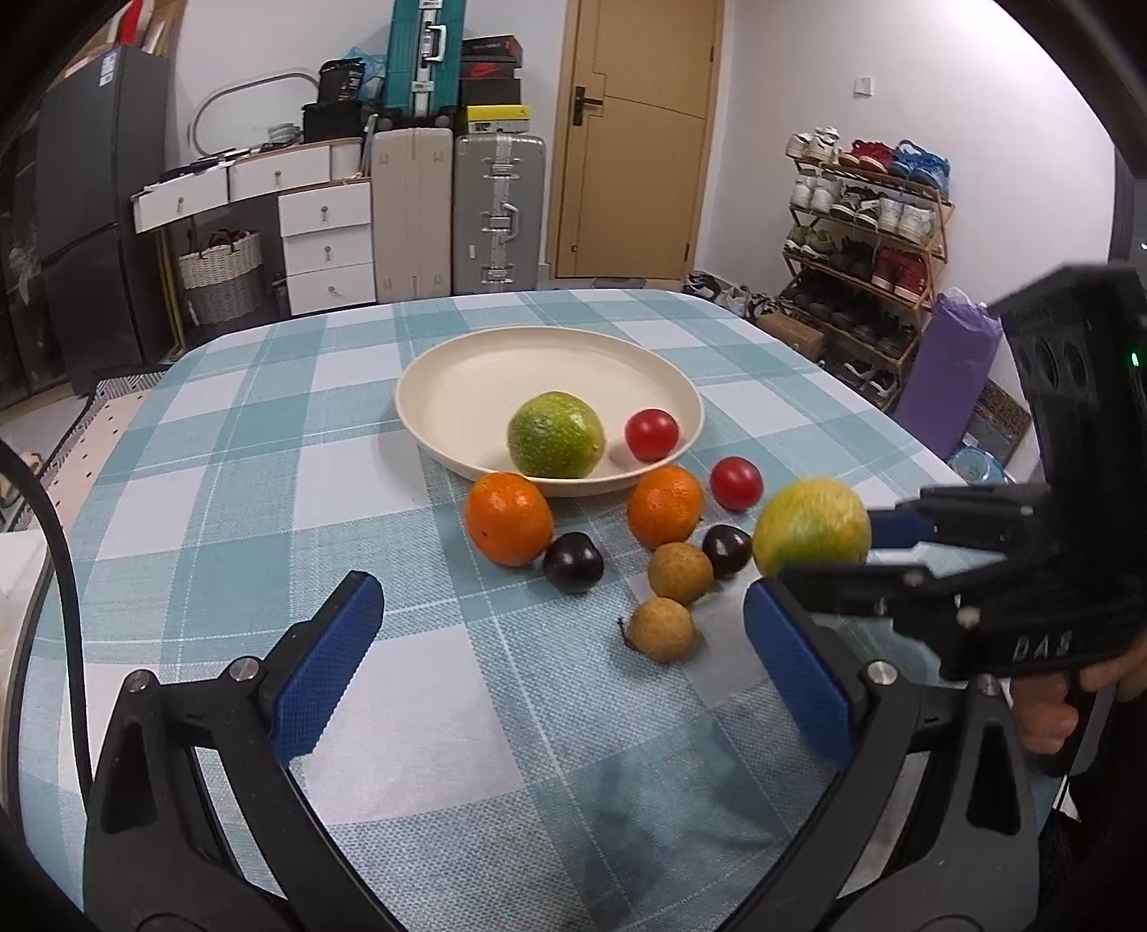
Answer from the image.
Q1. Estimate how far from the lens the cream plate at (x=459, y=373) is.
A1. 32.2 cm.

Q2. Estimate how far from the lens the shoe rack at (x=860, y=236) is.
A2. 131.2 cm.

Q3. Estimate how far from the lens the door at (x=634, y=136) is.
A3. 188.6 cm.

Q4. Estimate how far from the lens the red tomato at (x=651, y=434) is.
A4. 24.8 cm.

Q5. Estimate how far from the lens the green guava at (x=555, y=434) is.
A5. 20.8 cm.

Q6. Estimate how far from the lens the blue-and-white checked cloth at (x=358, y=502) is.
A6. 22.1 cm.

